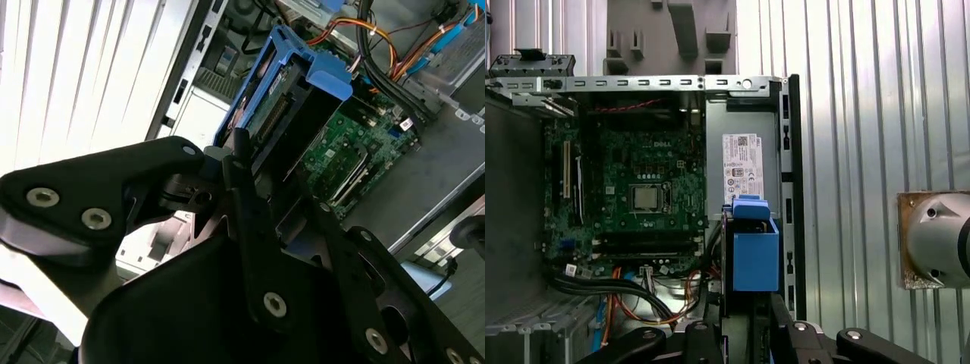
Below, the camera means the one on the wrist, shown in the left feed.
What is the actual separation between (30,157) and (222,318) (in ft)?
2.024

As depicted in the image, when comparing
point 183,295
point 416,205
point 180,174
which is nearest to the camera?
point 183,295

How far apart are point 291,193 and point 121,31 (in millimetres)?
412

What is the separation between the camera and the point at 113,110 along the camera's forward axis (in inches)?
19.18

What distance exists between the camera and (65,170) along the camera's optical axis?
77mm

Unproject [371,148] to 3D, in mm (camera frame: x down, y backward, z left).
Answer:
(-51, -477, -206)

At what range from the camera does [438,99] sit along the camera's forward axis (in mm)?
442

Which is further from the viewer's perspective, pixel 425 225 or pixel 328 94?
pixel 425 225

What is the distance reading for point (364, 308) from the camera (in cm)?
7.7

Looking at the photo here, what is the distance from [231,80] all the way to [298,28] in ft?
0.350

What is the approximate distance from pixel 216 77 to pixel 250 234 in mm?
316

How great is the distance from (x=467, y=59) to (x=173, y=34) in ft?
1.176

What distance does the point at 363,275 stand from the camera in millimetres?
88

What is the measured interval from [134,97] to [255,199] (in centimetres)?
43.8

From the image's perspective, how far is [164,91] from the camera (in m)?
0.292

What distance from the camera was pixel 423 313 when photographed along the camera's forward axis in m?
0.089

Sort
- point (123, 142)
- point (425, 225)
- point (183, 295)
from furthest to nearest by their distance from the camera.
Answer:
1. point (123, 142)
2. point (425, 225)
3. point (183, 295)

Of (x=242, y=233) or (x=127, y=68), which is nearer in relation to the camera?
(x=242, y=233)

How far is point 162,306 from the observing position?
62mm

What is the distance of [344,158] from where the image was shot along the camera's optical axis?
459 millimetres

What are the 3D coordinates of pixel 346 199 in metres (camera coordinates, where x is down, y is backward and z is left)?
(0.034, -0.527, -0.183)

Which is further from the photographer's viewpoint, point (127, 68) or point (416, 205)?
point (127, 68)

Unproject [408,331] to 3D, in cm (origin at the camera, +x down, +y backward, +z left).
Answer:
(4.6, -9.1, -5.1)
